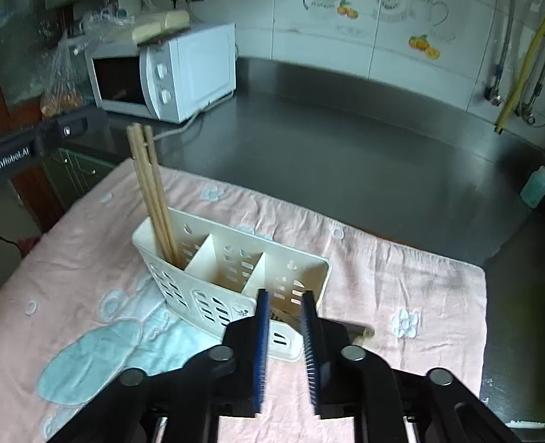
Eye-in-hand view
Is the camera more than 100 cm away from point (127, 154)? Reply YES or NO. NO.
